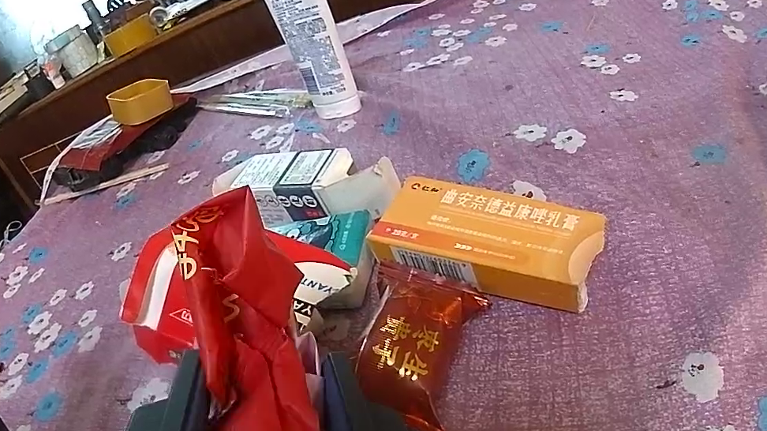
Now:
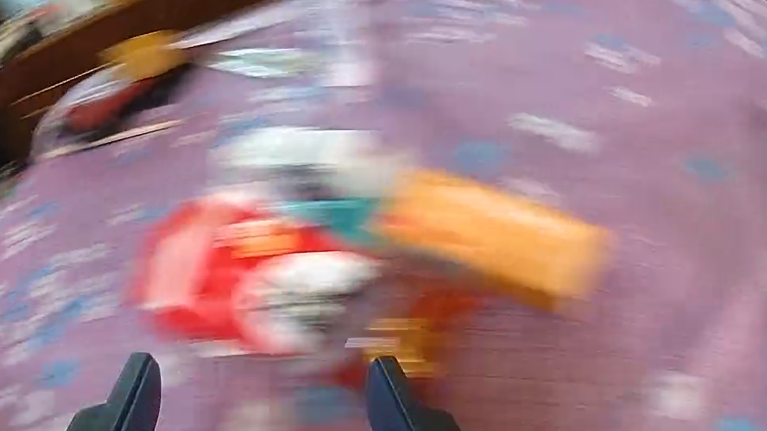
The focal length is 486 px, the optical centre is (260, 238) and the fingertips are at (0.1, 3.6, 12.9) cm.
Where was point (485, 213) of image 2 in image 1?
[485, 213]
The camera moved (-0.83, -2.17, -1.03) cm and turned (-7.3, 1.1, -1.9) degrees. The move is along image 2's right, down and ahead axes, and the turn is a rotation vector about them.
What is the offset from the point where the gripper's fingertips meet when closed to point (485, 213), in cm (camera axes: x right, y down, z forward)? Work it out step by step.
In image 1: (485, 213)
Lens distortion: large, but it has little effect on this depth
Corrected for the turn = (485, 213) rotated by (7.3, -1.1, 1.9) degrees = (478, 158)
Disparity in y = 158 − 213 = -55 px
Pixels from centre = 158 − 238 = -80 px
Depth = (focal length × move down − pixels from centre × move ahead) ÷ disparity = (486 × (-2.17) − (-80) × (-1.03)) ÷ (-55) = (-1054.62 − 82.4) ÷ (-55) = -1137.02 ÷ (-55) = 20.7 cm
Right of the camera ≈ 10.4 cm
Down from the camera ≈ -1.1 cm
From the fingertips = (right, down, depth) − fingertips = (10.4, -1.1, 20.7) − (0.1, 3.6, 12.9) = (10.3, -4.7, 7.8) cm
Would the fingertips close on that exact spot? no
